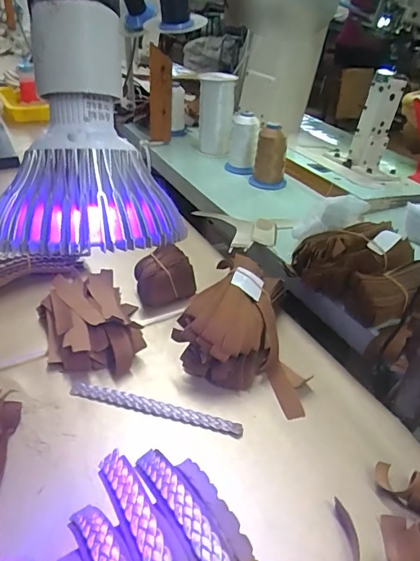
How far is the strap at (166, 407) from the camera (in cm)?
42.3
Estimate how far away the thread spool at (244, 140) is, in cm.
84.6
